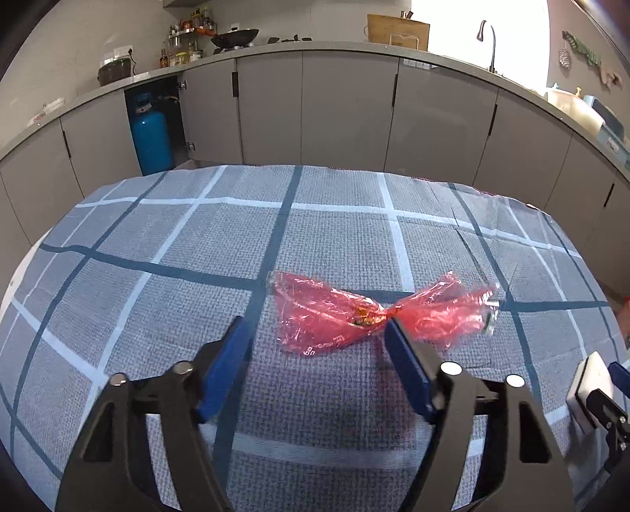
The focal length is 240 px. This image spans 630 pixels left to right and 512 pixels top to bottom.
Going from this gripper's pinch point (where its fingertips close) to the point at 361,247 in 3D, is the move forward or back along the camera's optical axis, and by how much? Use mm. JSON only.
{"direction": "forward", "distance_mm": 67}

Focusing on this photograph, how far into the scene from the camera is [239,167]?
0.976ft

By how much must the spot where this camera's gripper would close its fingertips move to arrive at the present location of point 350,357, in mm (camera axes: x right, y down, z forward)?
(20, 22, 0)

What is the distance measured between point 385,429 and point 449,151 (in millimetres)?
1073

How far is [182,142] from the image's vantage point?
4.429ft

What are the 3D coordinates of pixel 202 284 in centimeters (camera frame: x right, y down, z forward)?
(-8.4, 1.9, 16.7)

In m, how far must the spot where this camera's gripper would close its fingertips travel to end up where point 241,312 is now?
0.052

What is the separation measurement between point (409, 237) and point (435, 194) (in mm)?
104

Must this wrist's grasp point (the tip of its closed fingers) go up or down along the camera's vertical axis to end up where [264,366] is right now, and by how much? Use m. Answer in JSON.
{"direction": "down", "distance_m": 0.026}

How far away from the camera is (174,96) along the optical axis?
3.679 ft

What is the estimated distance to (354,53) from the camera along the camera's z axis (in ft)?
2.371

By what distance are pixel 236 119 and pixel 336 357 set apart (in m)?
1.374

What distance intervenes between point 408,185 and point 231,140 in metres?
1.287

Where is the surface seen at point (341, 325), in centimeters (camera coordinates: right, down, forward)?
(1.4, 3.5, 12.7)

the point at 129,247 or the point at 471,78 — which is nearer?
the point at 129,247

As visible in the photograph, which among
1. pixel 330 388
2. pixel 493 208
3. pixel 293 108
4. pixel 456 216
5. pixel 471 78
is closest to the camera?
pixel 330 388

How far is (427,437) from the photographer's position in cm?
9.3

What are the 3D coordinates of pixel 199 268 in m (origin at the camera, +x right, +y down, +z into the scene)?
(-0.092, 0.007, 0.178)

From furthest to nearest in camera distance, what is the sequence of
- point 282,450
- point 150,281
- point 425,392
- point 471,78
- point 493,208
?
point 471,78 → point 493,208 → point 150,281 → point 282,450 → point 425,392

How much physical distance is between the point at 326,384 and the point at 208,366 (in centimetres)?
7.1

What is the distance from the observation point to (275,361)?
0.423ft

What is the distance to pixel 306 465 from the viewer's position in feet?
0.286

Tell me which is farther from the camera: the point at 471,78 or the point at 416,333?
the point at 471,78

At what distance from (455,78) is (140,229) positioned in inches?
42.49

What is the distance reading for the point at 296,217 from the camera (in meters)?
0.226

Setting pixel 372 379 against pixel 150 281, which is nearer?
pixel 372 379

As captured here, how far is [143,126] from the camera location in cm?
101.9
